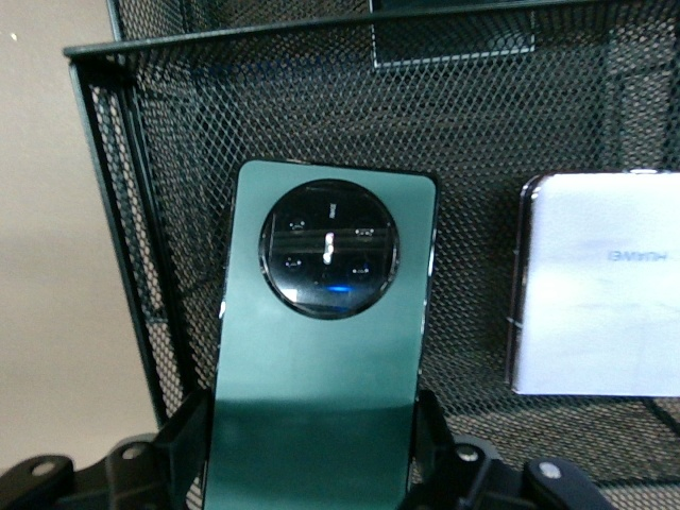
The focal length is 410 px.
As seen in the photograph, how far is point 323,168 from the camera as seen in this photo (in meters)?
0.135

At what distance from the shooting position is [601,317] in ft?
0.483

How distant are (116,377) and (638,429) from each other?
34.5 cm

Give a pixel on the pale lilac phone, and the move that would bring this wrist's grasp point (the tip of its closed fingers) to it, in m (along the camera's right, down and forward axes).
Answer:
(601, 283), offset (0.102, -0.050, -0.020)

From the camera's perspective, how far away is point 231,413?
0.134m

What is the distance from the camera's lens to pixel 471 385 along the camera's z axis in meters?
0.292

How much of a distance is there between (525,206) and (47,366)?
0.347 m

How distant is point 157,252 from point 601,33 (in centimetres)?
17.4

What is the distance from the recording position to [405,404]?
13.4 cm

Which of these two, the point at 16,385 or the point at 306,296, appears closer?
the point at 306,296

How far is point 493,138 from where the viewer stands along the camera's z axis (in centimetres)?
26.9

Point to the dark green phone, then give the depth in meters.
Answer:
(324, 351), 0.134 meters

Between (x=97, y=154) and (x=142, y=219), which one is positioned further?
(x=142, y=219)

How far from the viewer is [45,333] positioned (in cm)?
30.3

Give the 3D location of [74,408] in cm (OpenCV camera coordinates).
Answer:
(-20.9, 11.9, 31.8)

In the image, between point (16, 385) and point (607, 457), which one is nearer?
point (607, 457)

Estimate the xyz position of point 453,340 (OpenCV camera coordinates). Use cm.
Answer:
(8.1, 6.1, 30.0)

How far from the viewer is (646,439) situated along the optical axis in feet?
0.703

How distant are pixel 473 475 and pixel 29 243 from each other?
0.320m
